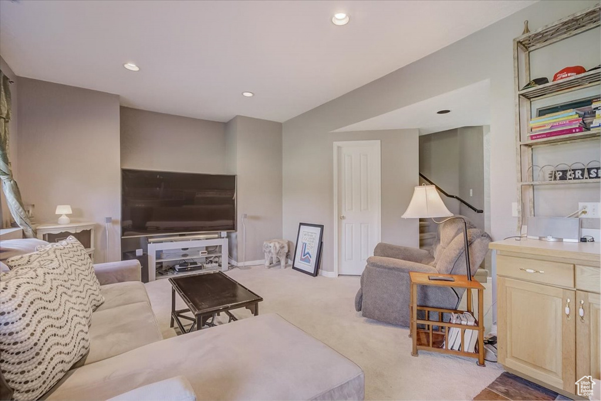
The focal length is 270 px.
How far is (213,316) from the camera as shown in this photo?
214 centimetres

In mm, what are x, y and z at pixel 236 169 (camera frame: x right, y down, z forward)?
(-1109, -526, 4598)

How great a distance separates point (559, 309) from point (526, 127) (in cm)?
129

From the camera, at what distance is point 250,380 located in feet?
3.10

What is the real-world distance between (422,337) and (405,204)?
2.08m

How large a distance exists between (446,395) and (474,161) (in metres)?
3.99

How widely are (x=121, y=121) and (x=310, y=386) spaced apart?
15.4 feet

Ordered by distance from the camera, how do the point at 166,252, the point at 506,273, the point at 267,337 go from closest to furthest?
the point at 267,337 → the point at 506,273 → the point at 166,252

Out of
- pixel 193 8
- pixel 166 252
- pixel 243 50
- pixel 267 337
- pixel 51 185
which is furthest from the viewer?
pixel 166 252

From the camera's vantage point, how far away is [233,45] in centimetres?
249

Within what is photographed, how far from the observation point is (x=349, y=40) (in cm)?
240

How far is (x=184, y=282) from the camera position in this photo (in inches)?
91.5

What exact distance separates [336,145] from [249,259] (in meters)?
2.44

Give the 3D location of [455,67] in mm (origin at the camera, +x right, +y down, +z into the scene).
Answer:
(1422, -1220, 2451)

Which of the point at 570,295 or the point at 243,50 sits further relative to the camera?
the point at 243,50

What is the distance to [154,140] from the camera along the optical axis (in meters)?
4.41

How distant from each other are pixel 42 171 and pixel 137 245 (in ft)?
5.02

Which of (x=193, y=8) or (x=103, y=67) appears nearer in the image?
(x=193, y=8)

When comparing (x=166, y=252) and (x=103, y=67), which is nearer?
(x=103, y=67)

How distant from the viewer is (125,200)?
3.73m

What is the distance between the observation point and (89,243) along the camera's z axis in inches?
137

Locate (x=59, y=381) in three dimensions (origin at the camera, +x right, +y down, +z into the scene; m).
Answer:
(-0.87, 0.65, 0.96)

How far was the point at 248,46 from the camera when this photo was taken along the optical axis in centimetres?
250
